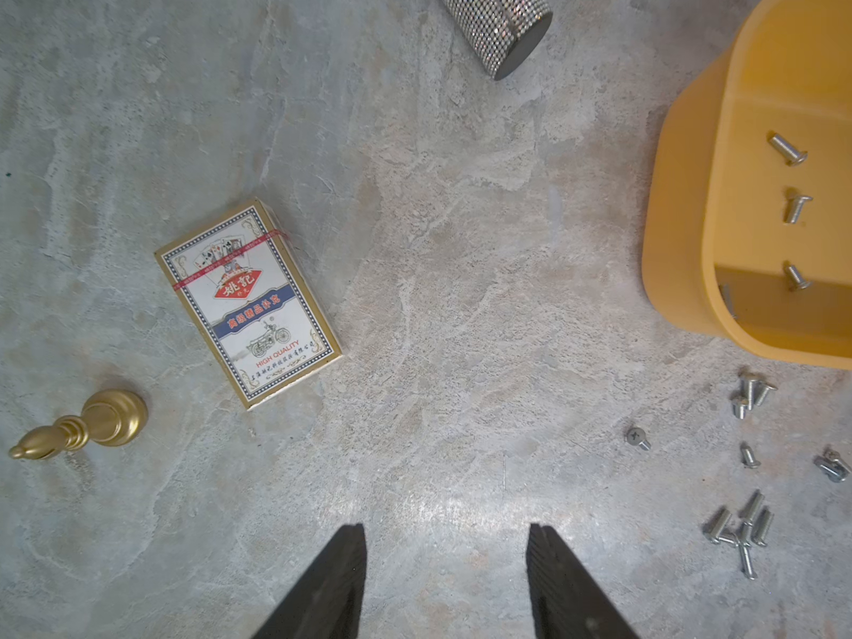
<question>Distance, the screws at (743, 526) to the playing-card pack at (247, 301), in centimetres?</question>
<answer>That's roughly 34.1 centimetres.</answer>
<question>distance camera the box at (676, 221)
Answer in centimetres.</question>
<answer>Somewhere near 18.2 centimetres.</answer>
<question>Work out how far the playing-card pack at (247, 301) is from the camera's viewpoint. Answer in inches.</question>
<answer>Depth: 7.2 inches.</answer>
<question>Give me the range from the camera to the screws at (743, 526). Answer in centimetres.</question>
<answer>24.5 centimetres or so.</answer>
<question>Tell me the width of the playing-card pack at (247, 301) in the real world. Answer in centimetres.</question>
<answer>5.7 centimetres</answer>
